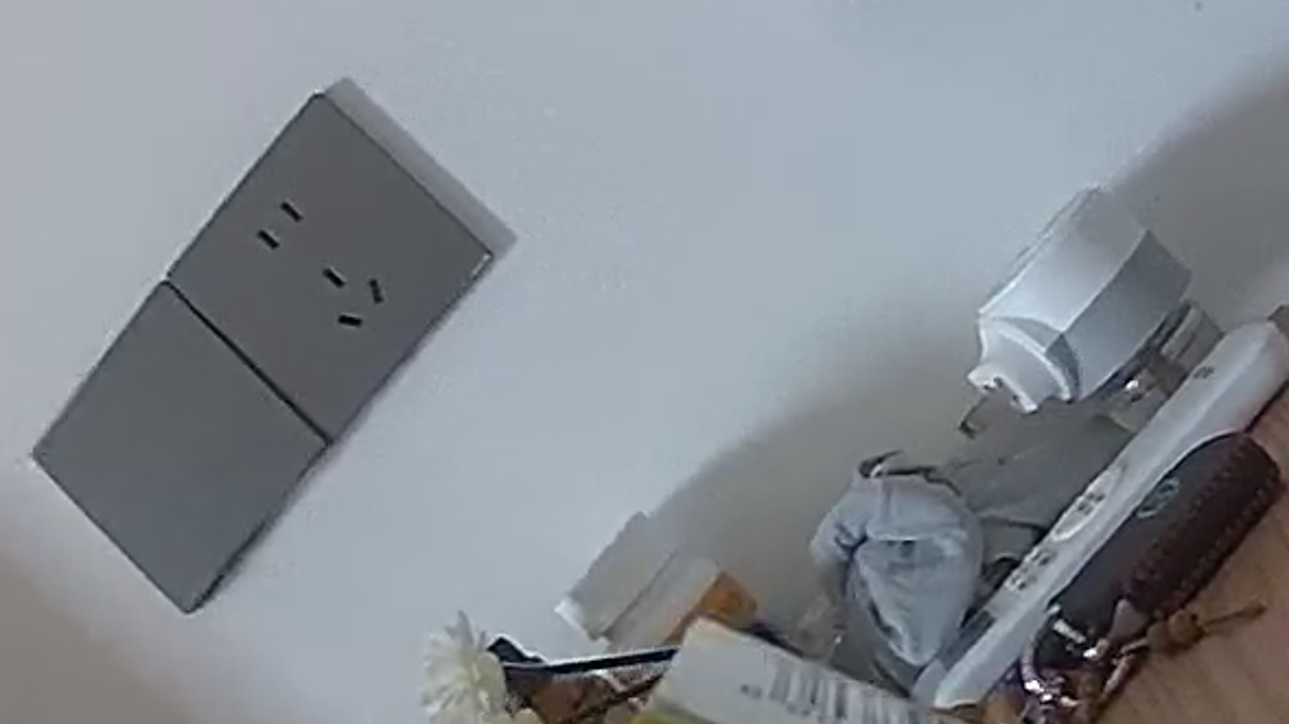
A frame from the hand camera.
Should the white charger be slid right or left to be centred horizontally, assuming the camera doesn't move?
left
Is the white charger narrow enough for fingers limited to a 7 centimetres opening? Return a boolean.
True
